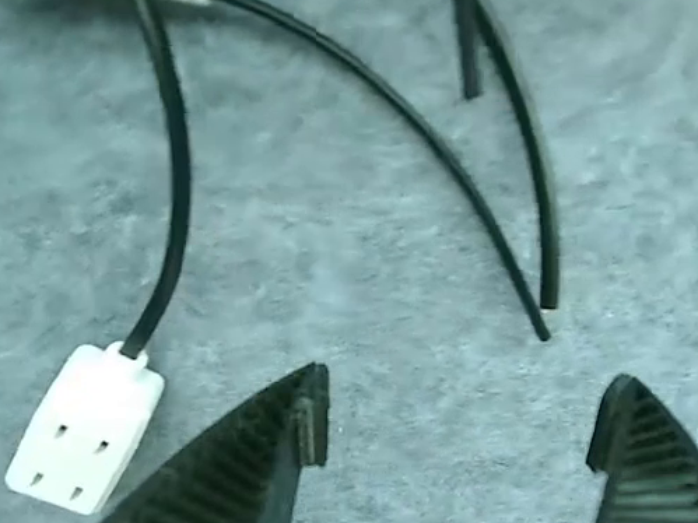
Distance (the surface at (328, 171), the surface at (399, 237)):
27 millimetres
the surface at (123, 41) depth estimate:
160 millimetres
the surface at (589, 109) camera range:
161 millimetres
depth of the surface at (328, 171):
170 millimetres
proximity winner the surface at (399, 237) vs the surface at (466, 4):
the surface at (466, 4)
depth reading for the surface at (48, 309):
191 millimetres
camera depth of the surface at (305, 390):
117 millimetres
3D dist the surface at (305, 390) to the surface at (589, 109):
104 millimetres
